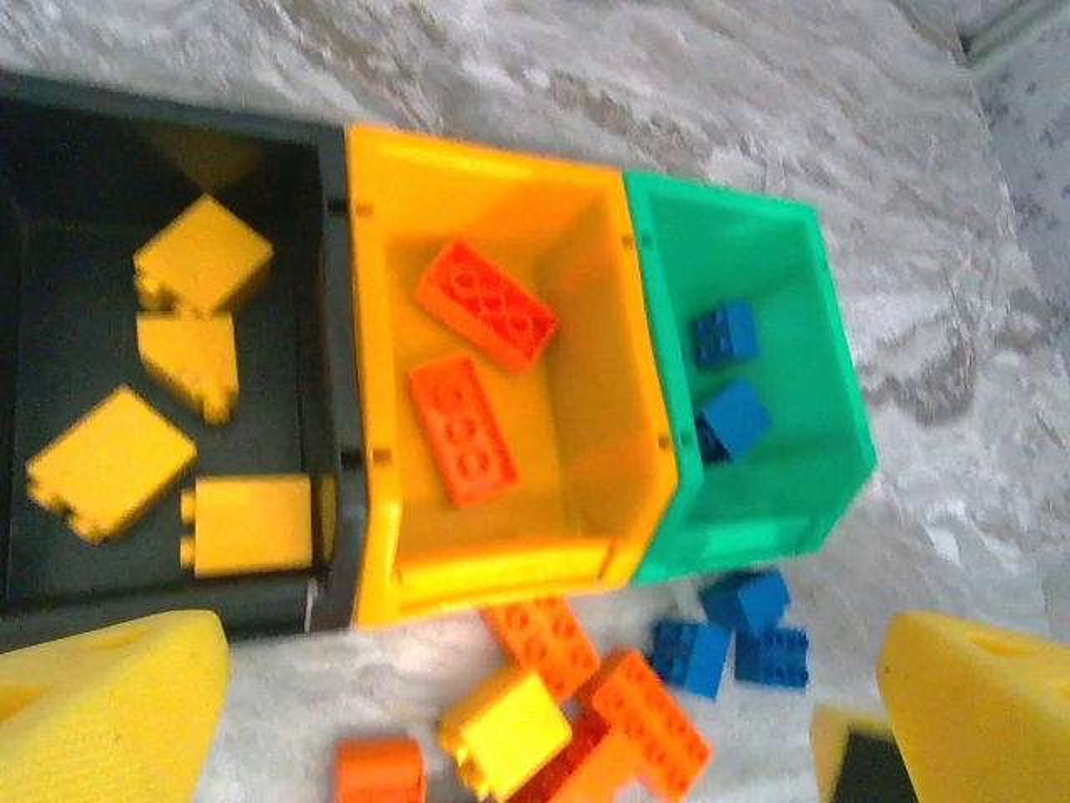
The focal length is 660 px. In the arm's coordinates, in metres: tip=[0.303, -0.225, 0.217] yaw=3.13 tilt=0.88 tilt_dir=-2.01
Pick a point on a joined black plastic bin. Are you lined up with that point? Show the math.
Joined black plastic bin: pixel (82, 203)
Spot straight below the gripper: (344, 633)
Error right in the image: about -0.111 m
Error up in the image: about 0.154 m
Image right, in the arm's axes = (cos(yaw), sin(yaw)) = (cos(3.13), sin(3.13)) = (-1.000, 0.012)
Image up, in the arm's axes = (-sin(yaw), cos(yaw)) = (-0.012, -1.000)
Move = error right * image right + error up * image up = -0.111 * (-1.000, 0.012) + 0.154 * (-0.012, -1.000) = (0.109, -0.155) m
Goal = tip + move = (0.303, -0.225) + (0.109, -0.155) = (0.412, -0.380) m
Distance to move = sqrt(0.109^2 + (-0.155)^2) = 0.189 m
Lined up (within 0.02 m)? 0.189 >= 0.02, so no
